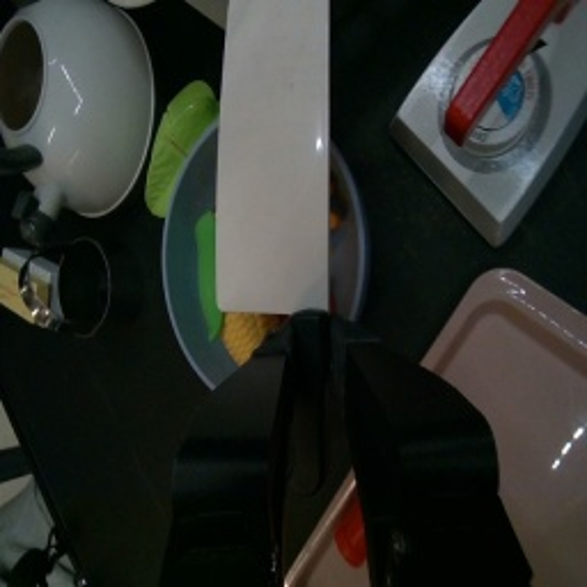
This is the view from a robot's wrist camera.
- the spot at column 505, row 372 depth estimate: 8 in
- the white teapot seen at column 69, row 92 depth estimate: 9 in
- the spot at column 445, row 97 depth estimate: 7 in
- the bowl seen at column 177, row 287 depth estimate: 9 in
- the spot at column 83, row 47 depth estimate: 10 in
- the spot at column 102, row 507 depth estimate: 12 in
